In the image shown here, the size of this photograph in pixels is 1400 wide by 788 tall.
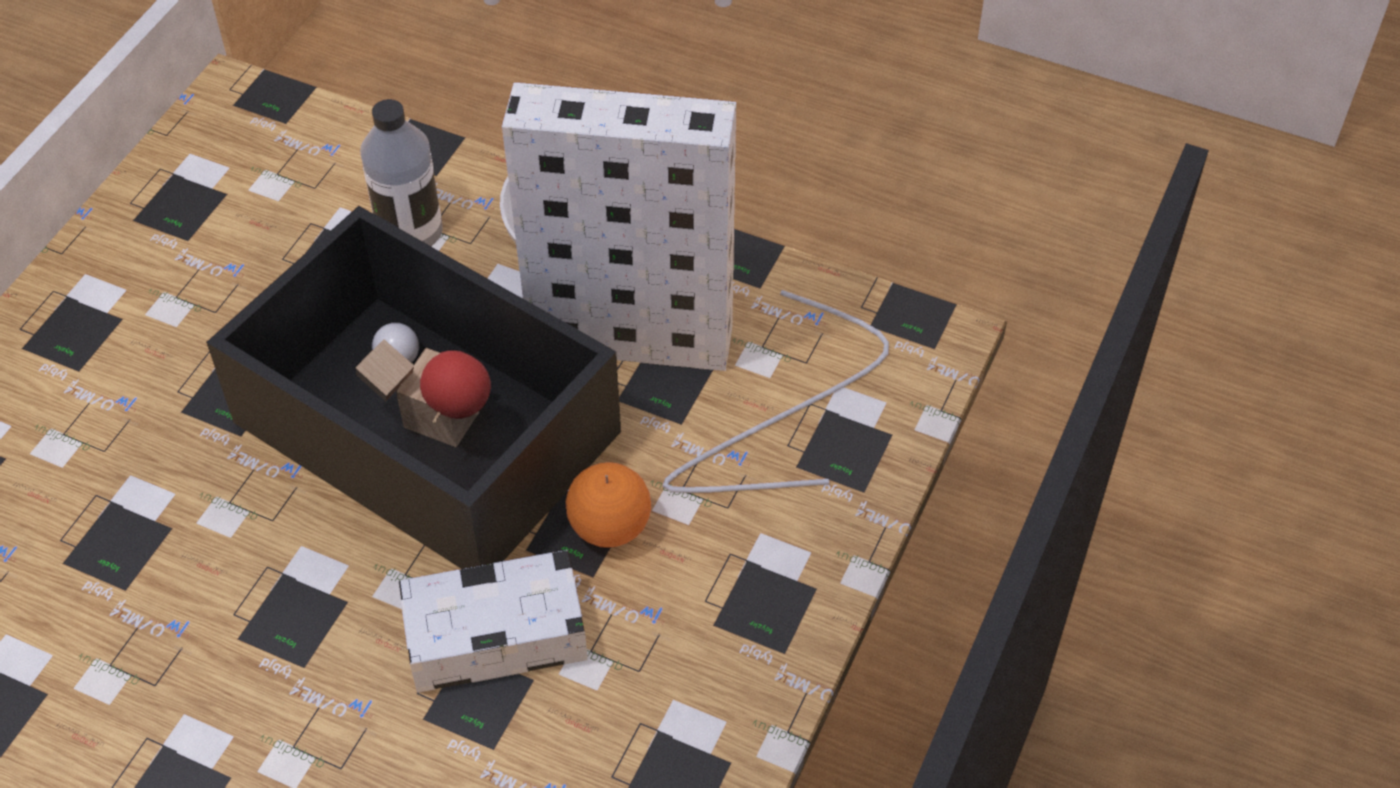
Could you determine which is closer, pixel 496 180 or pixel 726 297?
pixel 726 297

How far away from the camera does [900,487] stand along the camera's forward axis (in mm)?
1691

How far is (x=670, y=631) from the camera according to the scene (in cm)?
160.2

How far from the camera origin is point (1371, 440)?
2531 millimetres

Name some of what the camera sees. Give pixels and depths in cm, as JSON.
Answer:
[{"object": "box", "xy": [492, 621], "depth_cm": 155.1}]

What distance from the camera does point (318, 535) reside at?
65.42 inches

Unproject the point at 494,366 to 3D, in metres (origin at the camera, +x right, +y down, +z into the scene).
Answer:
(-0.194, -0.026, 1.770)

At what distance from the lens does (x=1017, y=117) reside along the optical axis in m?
2.91

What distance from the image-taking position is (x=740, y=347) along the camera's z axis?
178.9 cm

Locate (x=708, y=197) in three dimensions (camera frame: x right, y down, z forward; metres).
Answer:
(0.007, -0.166, 1.584)

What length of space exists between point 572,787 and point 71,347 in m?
0.68

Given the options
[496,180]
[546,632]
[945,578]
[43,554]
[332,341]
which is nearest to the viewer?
[546,632]

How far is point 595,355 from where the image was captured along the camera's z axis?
5.373ft

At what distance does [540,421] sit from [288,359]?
0.977ft

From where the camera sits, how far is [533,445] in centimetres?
158.3

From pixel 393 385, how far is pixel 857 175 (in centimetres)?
132.0

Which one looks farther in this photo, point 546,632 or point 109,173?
point 109,173

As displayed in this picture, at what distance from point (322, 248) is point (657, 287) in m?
0.31
